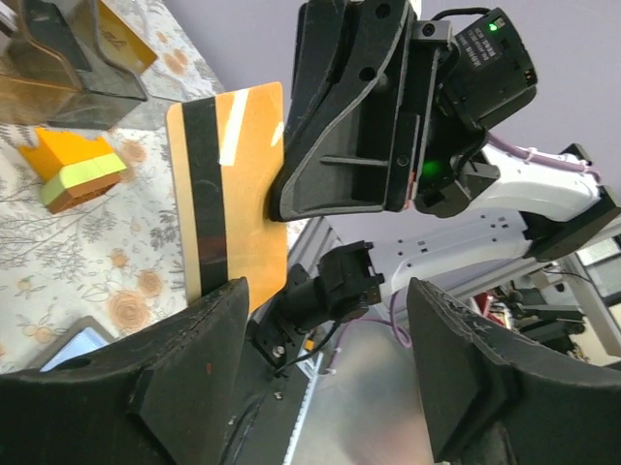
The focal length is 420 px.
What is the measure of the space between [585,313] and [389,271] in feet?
2.590

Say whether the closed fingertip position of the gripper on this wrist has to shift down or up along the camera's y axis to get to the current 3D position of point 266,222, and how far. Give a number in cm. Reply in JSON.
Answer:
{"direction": "up", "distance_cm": 2.4}

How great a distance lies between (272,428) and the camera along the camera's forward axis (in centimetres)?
46.2

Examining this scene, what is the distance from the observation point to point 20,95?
0.356 metres

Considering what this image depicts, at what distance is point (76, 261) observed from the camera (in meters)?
0.377

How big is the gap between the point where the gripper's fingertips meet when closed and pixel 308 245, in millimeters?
608

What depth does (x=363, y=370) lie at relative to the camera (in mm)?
698

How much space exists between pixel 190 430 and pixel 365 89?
14.6 centimetres

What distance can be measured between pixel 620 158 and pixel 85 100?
792 millimetres

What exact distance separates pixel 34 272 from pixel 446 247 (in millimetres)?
420

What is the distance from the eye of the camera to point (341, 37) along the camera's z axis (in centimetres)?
19.6

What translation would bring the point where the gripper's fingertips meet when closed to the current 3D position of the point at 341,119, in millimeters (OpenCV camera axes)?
(7, -70, 35)

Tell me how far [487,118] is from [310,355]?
37.6cm

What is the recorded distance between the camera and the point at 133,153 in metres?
0.502

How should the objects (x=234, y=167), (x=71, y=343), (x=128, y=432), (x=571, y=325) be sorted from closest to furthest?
(x=128, y=432)
(x=234, y=167)
(x=71, y=343)
(x=571, y=325)

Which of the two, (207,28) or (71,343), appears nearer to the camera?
(71,343)

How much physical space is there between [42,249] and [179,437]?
334 millimetres

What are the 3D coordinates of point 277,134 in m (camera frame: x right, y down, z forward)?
(-0.012, -0.035, 0.152)

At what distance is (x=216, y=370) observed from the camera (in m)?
0.112

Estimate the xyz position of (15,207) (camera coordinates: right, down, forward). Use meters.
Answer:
(-0.243, -0.020, 0.356)

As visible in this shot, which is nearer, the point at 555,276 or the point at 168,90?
the point at 168,90

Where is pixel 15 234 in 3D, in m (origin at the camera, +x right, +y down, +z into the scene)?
(-0.236, 0.002, 0.345)

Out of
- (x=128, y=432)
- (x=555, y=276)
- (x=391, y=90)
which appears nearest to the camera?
(x=128, y=432)

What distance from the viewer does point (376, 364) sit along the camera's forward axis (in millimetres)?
748

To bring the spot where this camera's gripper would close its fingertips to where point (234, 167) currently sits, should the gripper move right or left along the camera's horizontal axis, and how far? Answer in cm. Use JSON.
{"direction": "left", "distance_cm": 3.1}

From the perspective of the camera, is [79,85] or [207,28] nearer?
[79,85]

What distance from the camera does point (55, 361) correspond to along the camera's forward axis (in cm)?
30.9
